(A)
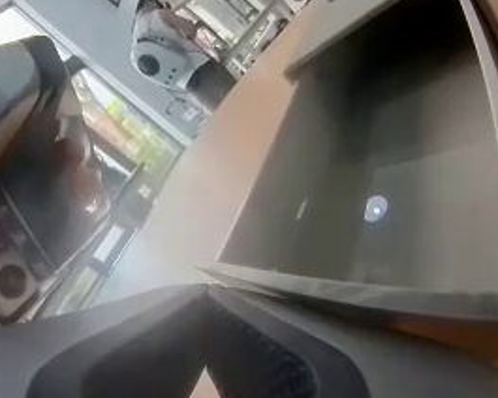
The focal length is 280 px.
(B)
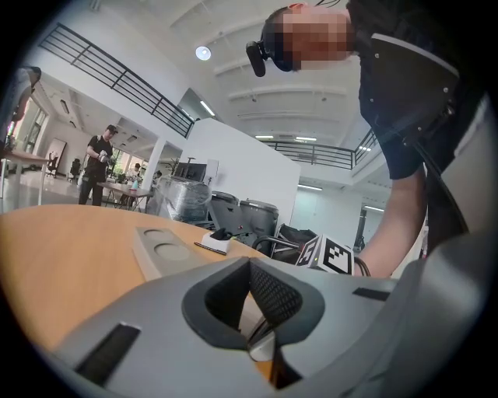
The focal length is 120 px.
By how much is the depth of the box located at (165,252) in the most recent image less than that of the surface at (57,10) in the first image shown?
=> 3.81 m
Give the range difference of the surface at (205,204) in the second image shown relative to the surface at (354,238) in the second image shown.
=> -2.58 m
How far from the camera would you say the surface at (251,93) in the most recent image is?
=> 4.85 m
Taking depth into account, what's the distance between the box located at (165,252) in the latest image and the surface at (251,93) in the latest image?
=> 7.17 m
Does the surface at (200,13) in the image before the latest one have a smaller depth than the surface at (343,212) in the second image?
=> no
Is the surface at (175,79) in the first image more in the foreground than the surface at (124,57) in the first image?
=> yes
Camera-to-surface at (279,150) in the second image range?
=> 4.86 m
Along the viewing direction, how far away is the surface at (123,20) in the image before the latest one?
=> 4.96 m
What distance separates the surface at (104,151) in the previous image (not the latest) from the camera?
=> 4.76 m
